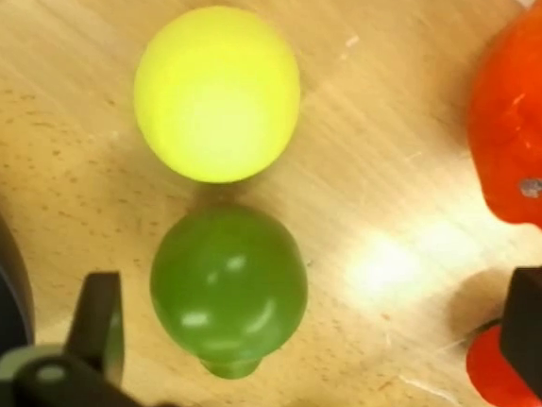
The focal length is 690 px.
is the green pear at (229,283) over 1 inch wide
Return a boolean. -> True
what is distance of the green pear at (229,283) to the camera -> 252 millimeters.
